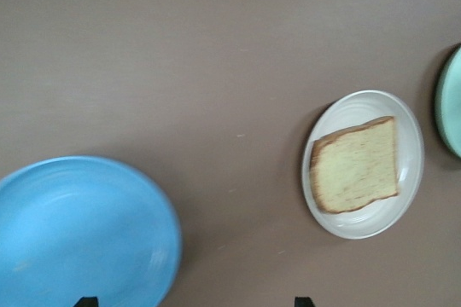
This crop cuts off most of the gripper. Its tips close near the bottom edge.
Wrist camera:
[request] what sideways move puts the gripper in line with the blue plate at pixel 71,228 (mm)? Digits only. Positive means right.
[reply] -142
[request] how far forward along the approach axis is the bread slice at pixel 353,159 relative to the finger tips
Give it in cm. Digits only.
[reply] 28.5
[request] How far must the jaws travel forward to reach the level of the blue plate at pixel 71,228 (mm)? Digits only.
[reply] 174
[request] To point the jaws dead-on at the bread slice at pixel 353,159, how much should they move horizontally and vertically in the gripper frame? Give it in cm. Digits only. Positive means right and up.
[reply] 19.1, 6.2
